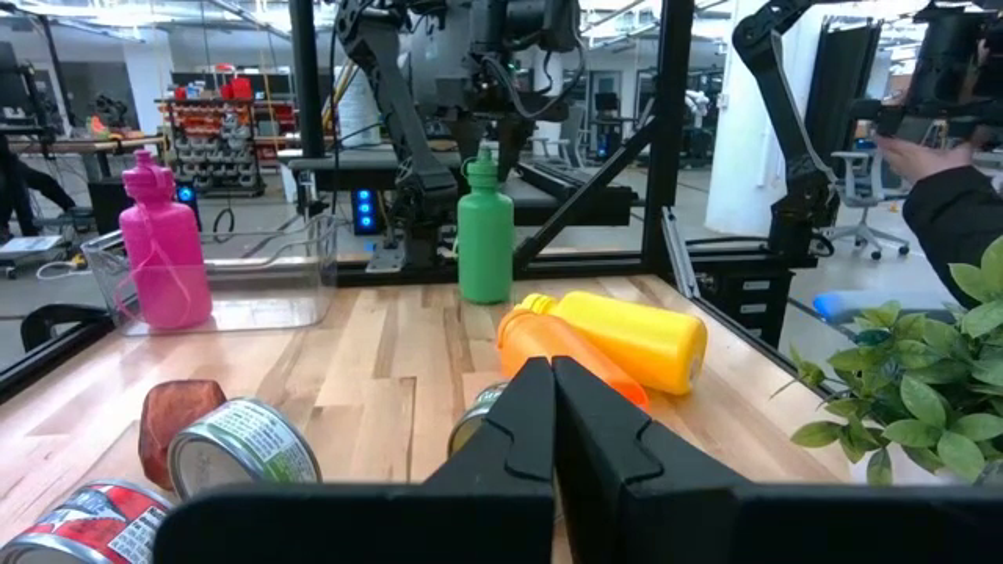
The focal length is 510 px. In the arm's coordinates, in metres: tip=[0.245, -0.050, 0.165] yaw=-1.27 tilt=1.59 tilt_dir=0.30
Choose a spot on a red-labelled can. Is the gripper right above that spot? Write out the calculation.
Red-labelled can: pixel (86, 525)
Going straight down, the gripper lands: below the picture
Offset right in the picture: about -0.182 m
Offset up in the picture: about 0.065 m
Picture right, in the arm's axes = (cos(yaw), sin(yaw)) = (cos(-1.27), sin(-1.27)) = (0.296, -0.955)
Picture up, in the arm's axes = (-sin(yaw), cos(yaw)) = (0.955, 0.296)
Move = offset right * picture right + offset up * picture up = -0.182 * (0.296, -0.955) + 0.065 * (0.955, 0.296) = (0.008, 0.193) m
New position = tip + move = (0.245, -0.050) + (0.008, 0.193) = (0.253, 0.143) m
Length of the move = sqrt(0.008^2 + 0.193^2) = 0.193 m
Lined up (within 0.02 m)? 0.193 >= 0.02, so no
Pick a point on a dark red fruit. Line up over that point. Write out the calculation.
Dark red fruit: pixel (174, 415)
Going straight down, the gripper lands: below the picture
Offset right in the picture: about -0.231 m
Offset up in the picture: about 0.190 m
Picture right, in the arm's axes = (cos(yaw), sin(yaw)) = (cos(-1.27), sin(-1.27)) = (0.296, -0.955)
Picture up, in the arm's axes = (-sin(yaw), cos(yaw)) = (0.955, 0.296)
Move = offset right * picture right + offset up * picture up = -0.231 * (0.296, -0.955) + 0.190 * (0.955, 0.296) = (0.113, 0.277) m
New position = tip + move = (0.245, -0.050) + (0.113, 0.277) = (0.358, 0.227) m
Length of the move = sqrt(0.113^2 + 0.277^2) = 0.299 m
Already lined up (within 0.02 m)? 0.299 >= 0.02, so no
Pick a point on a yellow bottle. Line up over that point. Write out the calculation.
Yellow bottle: pixel (630, 336)
Going straight down, the gripper lands: below the picture
Offset right in the picture: about 0.099 m
Offset up in the picture: about 0.318 m
Picture right, in the arm's axes = (cos(yaw), sin(yaw)) = (cos(-1.27), sin(-1.27)) = (0.296, -0.955)
Picture up, in the arm's axes = (-sin(yaw), cos(yaw)) = (0.955, 0.296)
Move = offset right * picture right + offset up * picture up = 0.099 * (0.296, -0.955) + 0.318 * (0.955, 0.296) = (0.333, 0.000) m
New position = tip + move = (0.245, -0.050) + (0.333, 0.000) = (0.578, -0.050) m
Length of the move = sqrt(0.333^2 + 0.000^2) = 0.333 m
Already lined up (within 0.02 m)? 0.333 >= 0.02, so no
